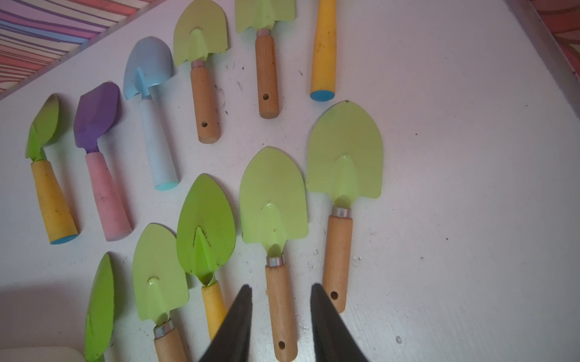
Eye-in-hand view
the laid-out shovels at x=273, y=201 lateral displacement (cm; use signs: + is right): -1
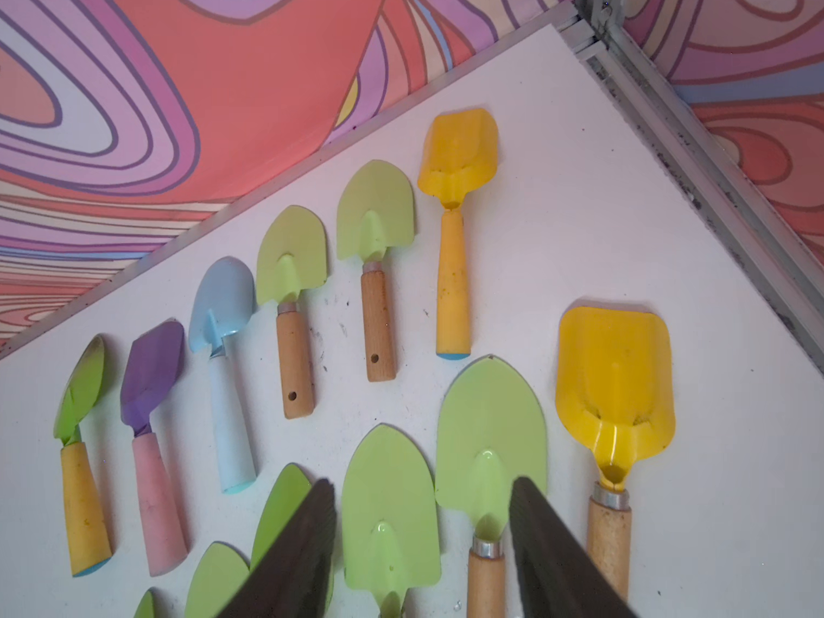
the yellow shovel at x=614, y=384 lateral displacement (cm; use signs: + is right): 12
